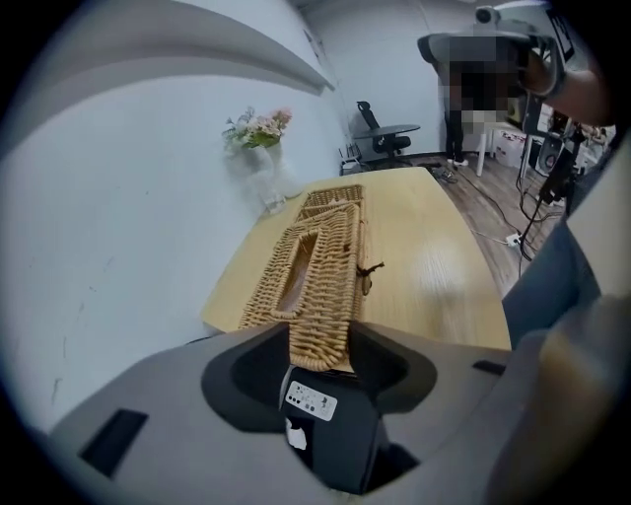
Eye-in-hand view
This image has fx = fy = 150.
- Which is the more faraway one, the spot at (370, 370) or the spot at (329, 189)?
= spot at (329, 189)
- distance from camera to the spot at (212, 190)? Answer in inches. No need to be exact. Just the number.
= 14
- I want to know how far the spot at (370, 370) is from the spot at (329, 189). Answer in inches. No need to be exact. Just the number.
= 13
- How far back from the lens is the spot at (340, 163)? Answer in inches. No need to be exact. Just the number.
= 72
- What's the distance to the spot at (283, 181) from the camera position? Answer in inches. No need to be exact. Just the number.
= 19
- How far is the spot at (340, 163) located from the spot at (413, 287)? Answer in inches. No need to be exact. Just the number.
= 81
